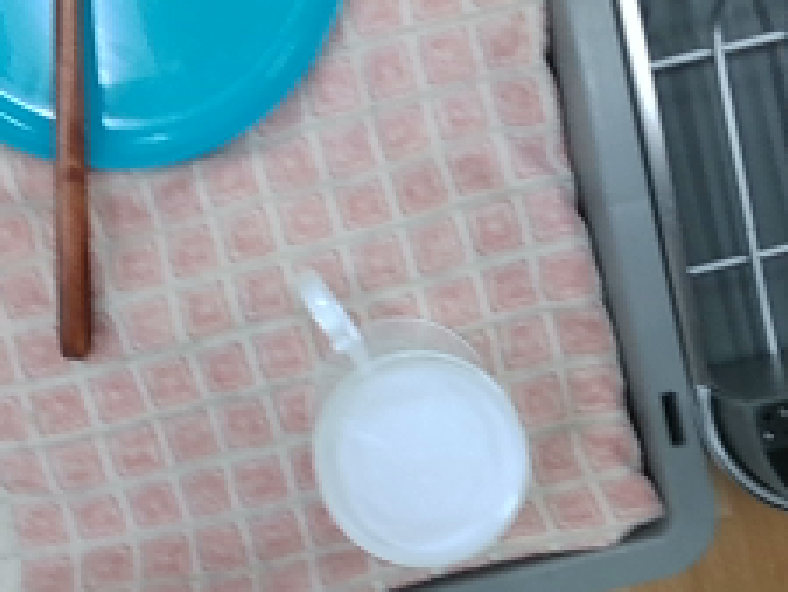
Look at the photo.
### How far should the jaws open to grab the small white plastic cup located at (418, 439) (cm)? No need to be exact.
6 cm

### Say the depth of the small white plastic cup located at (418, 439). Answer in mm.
329 mm

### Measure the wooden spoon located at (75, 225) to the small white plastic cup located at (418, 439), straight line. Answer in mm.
149 mm

